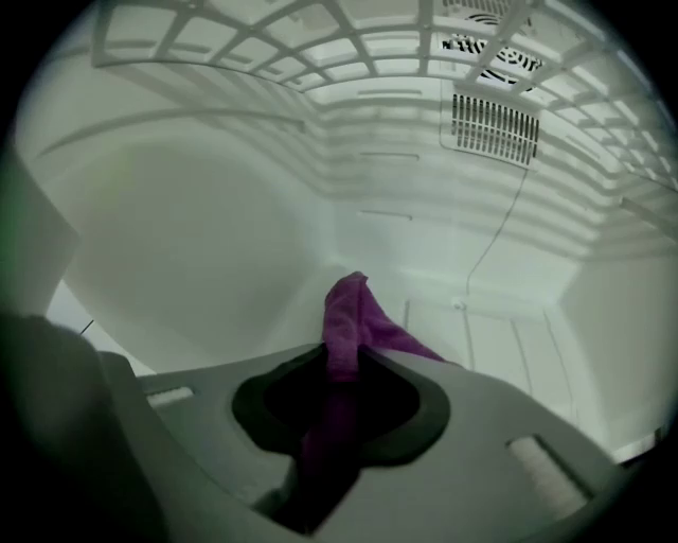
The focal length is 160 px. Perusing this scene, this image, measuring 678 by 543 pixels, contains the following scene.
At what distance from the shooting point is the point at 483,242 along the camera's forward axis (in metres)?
0.13

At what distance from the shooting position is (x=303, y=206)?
0.15m

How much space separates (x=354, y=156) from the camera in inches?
5.48

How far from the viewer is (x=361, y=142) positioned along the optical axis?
0.423 feet

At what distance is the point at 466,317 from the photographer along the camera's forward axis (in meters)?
0.13

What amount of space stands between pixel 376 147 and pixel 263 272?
0.500 feet

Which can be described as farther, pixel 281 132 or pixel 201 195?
pixel 281 132

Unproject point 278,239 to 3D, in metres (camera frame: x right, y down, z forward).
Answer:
(-0.057, -0.026, 0.136)

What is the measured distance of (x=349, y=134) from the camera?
12.8 centimetres

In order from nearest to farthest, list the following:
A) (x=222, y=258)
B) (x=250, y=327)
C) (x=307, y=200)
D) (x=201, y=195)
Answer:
(x=201, y=195) → (x=222, y=258) → (x=250, y=327) → (x=307, y=200)

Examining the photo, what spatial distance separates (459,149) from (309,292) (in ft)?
0.67

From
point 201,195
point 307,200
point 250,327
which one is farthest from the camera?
point 307,200

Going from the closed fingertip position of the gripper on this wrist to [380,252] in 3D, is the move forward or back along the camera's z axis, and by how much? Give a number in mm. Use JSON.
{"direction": "forward", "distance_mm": 81}

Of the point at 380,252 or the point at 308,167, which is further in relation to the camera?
the point at 380,252

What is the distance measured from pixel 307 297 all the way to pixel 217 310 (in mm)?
93

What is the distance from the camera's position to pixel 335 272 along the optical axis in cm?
20.1

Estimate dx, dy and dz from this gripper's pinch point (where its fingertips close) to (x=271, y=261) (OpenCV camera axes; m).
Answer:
(-0.055, -0.059, 0.029)

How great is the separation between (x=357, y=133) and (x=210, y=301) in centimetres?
18.5

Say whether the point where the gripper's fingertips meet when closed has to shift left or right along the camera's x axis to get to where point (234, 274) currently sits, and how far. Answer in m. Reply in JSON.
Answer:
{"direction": "left", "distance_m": 0.070}

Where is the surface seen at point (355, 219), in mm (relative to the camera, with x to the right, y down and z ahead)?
(15, -56, 176)

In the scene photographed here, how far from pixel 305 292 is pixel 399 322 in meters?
0.10

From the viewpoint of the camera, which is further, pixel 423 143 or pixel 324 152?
pixel 324 152

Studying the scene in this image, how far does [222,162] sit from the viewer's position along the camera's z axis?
2.90 inches

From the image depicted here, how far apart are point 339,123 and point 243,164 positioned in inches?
4.04

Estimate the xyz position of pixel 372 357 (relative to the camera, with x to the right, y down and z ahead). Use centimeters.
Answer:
(1.8, 5.4, 8.8)

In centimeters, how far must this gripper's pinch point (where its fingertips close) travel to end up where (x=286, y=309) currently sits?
7.3

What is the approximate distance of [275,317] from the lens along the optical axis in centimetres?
14.6
